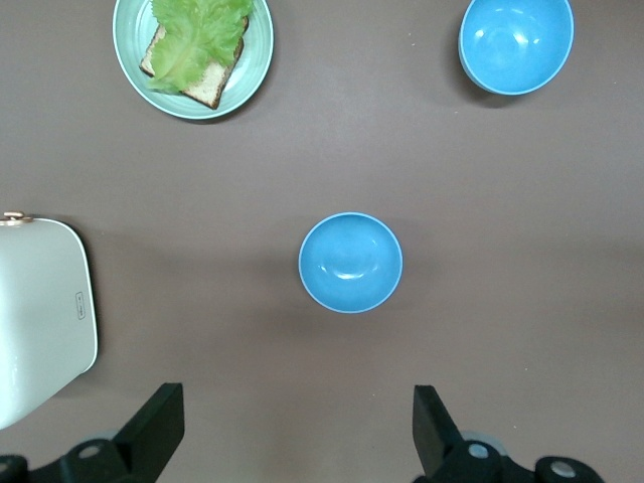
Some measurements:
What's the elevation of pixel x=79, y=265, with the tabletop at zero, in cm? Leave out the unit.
2.7
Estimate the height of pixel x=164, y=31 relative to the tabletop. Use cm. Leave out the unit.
2.6
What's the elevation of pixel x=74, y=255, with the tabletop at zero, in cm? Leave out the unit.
3.3
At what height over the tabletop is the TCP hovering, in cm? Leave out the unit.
39.7
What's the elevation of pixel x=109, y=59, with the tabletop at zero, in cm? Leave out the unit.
0.0
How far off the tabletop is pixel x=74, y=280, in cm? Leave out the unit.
4.6
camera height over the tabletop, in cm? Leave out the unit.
54.7
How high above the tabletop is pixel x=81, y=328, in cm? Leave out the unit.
4.6
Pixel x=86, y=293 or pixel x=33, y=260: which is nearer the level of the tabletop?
pixel x=86, y=293
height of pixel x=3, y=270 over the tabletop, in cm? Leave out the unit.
15.3
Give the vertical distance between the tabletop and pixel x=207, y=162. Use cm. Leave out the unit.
0.0
